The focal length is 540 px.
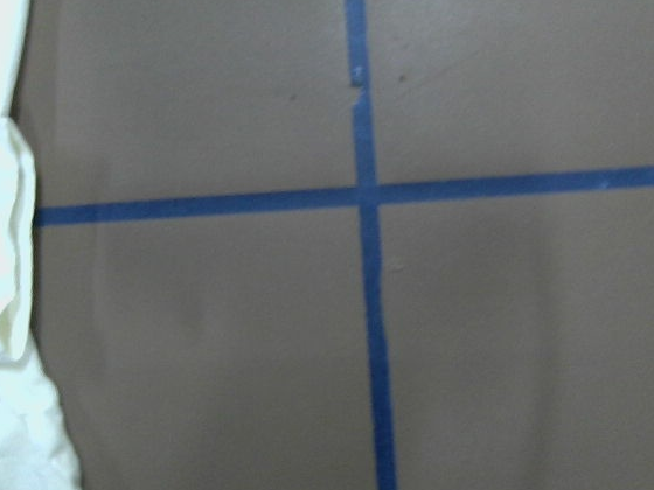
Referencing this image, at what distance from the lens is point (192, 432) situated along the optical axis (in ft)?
0.868

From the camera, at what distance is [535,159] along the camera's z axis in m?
0.264

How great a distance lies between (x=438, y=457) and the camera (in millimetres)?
260

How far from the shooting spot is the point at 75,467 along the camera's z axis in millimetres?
266

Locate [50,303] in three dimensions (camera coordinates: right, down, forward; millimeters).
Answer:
(-141, 30, 271)

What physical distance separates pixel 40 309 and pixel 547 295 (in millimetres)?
252

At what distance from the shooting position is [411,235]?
10.42 inches

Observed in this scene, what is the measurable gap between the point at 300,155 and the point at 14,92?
0.503ft

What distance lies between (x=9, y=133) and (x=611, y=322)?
31.1 cm

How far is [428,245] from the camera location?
0.867 feet

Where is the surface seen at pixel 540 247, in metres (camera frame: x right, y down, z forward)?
(0.102, 0.001, 0.262)

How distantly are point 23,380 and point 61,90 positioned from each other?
0.150 metres

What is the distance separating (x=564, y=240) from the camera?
0.859 feet

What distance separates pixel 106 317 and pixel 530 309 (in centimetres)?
20.9

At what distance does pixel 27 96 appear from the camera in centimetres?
27.6

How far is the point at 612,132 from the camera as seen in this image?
26.3cm

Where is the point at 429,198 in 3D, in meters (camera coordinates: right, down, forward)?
(0.050, -0.022, 0.265)

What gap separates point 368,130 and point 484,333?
11.4 cm
